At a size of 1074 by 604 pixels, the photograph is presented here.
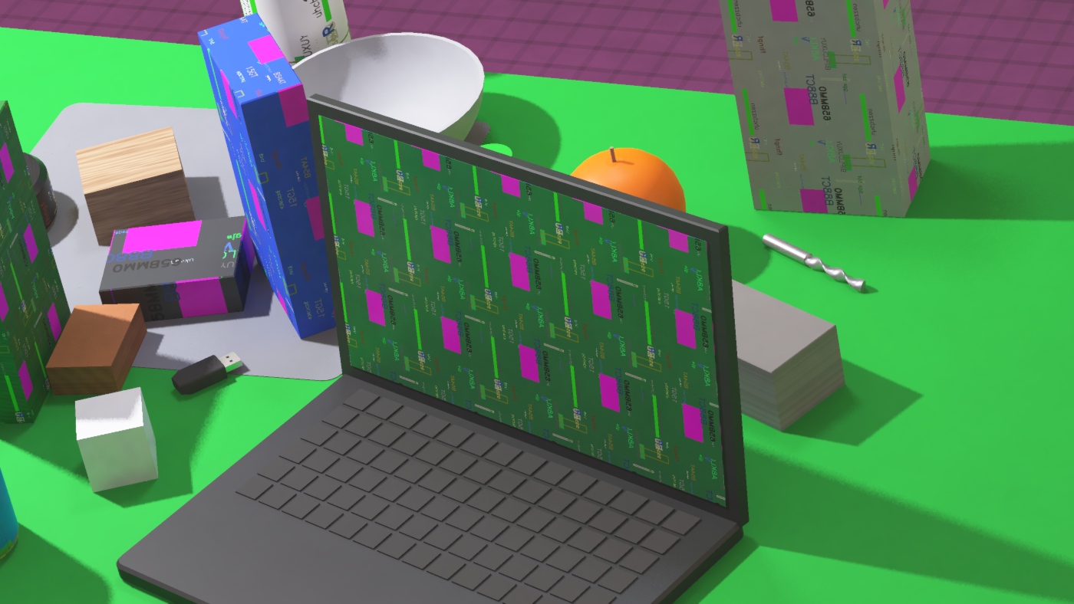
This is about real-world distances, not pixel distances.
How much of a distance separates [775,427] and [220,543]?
0.33 meters

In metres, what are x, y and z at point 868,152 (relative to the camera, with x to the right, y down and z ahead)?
(0.204, -0.092, 2.364)

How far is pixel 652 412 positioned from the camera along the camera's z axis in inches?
84.89

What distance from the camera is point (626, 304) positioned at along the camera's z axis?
2.13m

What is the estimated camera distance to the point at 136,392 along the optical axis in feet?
7.56

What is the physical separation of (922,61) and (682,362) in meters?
1.97

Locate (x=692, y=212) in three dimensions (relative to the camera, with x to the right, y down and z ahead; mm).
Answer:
(98, -57, 2431)

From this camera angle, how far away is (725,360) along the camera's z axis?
2098 millimetres

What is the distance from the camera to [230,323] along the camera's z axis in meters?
2.42

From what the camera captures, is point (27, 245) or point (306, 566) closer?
point (306, 566)

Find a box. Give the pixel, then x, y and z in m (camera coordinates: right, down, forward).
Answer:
(180,268), at (-0.225, -0.021, 2.427)

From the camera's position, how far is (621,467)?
86.46 inches

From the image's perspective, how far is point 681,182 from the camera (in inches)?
96.87

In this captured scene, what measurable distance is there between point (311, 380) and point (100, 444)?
146 millimetres

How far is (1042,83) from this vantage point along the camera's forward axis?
3.97 metres

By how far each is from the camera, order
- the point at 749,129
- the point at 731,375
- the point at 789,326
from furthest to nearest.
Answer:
1. the point at 749,129
2. the point at 789,326
3. the point at 731,375

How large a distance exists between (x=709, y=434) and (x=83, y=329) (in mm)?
468

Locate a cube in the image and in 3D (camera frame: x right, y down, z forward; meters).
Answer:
[116, 439], at (-0.249, 0.082, 2.278)

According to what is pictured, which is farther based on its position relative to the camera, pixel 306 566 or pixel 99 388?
pixel 99 388
